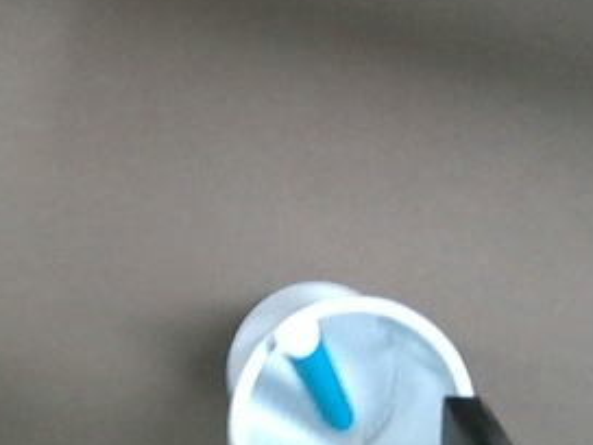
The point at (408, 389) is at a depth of 37.8 cm.
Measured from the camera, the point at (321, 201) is 40.9 cm away.
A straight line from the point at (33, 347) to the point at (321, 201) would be 15.0 cm long.
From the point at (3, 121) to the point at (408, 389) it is 22.0 cm.
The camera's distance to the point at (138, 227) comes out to 39.5 cm.
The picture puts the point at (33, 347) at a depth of 38.9 cm.
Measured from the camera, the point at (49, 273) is 38.9 cm away.
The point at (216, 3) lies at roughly 39.9 cm from the camera.
